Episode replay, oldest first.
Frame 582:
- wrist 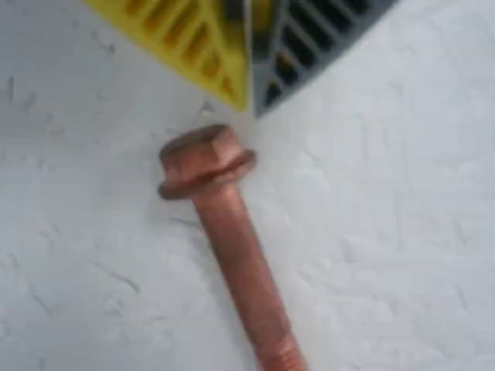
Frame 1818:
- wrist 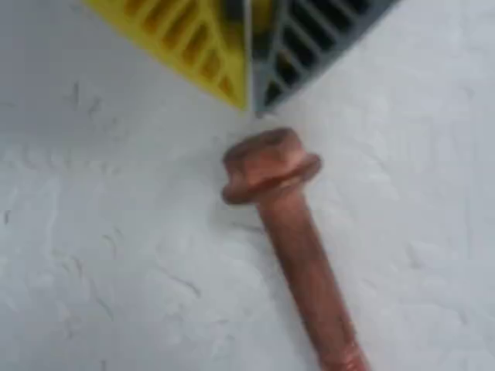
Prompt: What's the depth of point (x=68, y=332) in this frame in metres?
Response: ~0.141 m

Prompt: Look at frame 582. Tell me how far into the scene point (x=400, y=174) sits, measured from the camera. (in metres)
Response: ~0.142 m

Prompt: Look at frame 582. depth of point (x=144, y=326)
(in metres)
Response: ~0.142 m

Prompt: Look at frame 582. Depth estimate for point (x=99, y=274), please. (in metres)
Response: ~0.144 m

